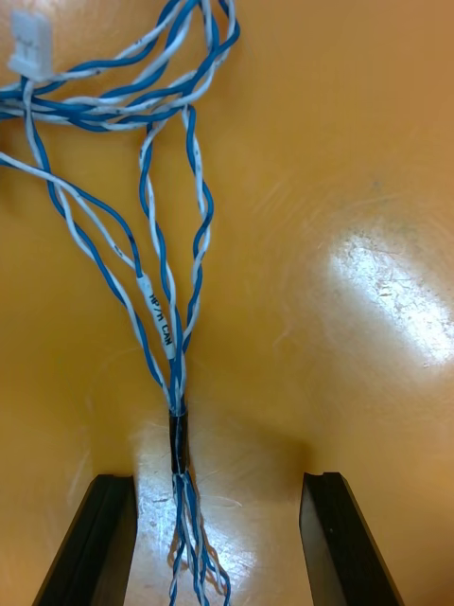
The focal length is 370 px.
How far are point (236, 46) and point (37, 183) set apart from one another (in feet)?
0.15

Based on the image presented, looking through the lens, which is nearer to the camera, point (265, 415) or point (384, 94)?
point (384, 94)

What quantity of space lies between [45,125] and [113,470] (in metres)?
0.08

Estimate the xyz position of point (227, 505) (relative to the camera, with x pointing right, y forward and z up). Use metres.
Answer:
(0.002, 0.107, -0.059)

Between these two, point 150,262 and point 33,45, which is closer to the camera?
point 33,45

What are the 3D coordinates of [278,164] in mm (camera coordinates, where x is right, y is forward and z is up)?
(13, 79, 29)

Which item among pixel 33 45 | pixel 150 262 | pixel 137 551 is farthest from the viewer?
pixel 137 551

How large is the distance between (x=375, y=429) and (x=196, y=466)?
5.2 centimetres

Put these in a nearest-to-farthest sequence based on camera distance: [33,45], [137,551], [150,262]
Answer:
1. [33,45]
2. [150,262]
3. [137,551]

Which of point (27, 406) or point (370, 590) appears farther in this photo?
point (27, 406)

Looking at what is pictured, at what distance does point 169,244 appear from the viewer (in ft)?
0.27

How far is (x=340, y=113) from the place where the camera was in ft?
0.25

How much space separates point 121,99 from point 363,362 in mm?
83

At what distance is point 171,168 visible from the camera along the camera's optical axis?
0.250ft

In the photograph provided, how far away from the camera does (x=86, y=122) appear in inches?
2.75

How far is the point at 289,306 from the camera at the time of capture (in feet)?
0.30

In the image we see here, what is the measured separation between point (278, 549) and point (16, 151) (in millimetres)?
129

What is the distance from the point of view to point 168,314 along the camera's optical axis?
0.09m

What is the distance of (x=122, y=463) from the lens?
98 mm

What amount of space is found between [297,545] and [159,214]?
109 millimetres

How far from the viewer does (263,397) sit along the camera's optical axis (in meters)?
0.10

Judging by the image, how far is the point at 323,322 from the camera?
9.3cm

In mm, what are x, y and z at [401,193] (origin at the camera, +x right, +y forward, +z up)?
(42, 85, 25)
